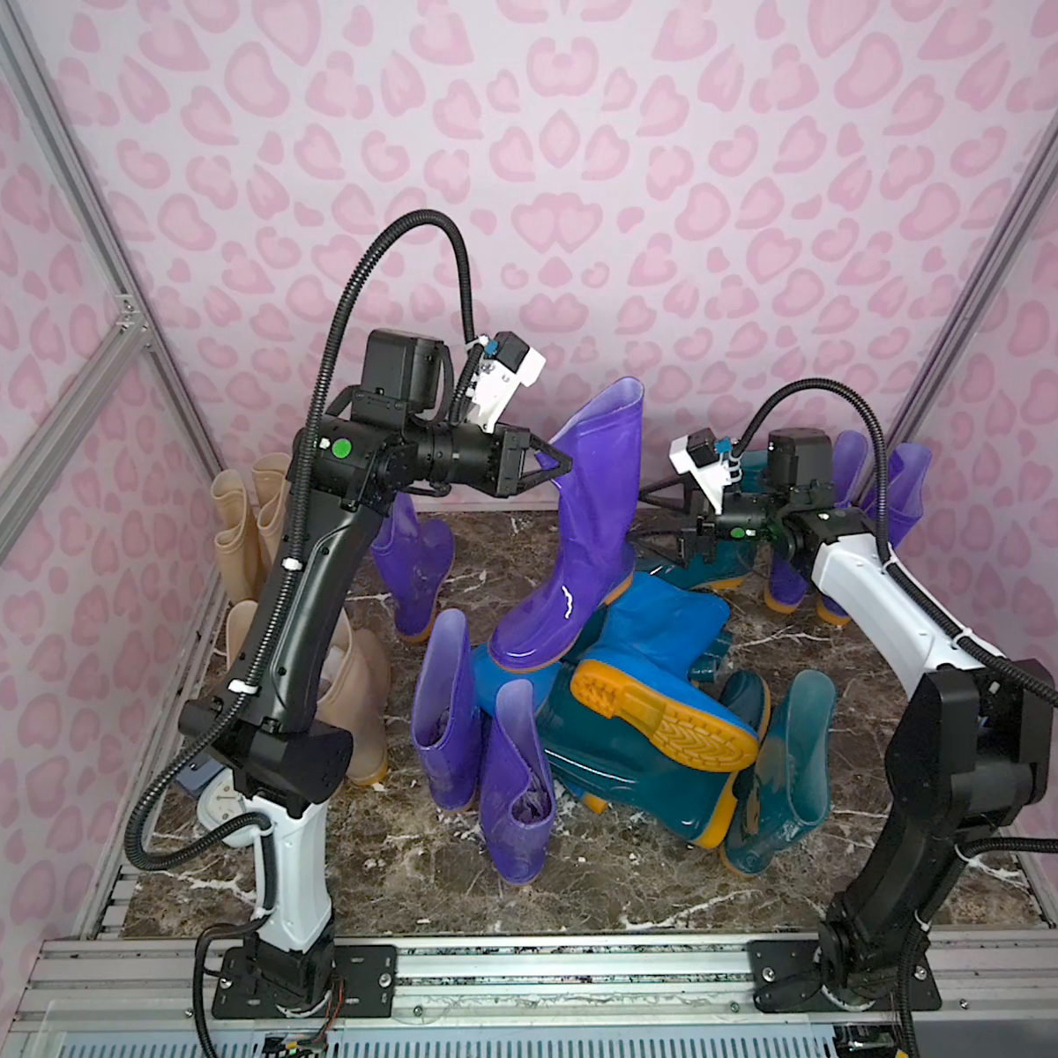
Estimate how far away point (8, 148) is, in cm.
73.3
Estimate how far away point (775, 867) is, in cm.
82.9
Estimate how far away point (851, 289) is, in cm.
95.4
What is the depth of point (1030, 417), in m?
0.88
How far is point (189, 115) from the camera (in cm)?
79.0
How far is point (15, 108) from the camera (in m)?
0.74
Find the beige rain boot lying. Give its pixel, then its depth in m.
(241, 614), 0.767 m
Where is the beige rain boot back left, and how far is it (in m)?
(237, 540), 0.838 m
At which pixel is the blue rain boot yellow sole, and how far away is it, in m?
(652, 635), 0.916 m
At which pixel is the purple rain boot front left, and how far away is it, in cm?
(447, 729), 66.5 cm
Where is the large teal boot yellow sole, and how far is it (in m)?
(603, 764), 0.826 m
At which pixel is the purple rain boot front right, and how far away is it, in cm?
(515, 763), 65.0 cm
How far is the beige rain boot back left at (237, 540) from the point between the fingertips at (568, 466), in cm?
44.4
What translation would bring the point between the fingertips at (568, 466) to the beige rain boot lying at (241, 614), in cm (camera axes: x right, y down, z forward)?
-37.3, 15.9, 9.1
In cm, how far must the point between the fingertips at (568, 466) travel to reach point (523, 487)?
6.5
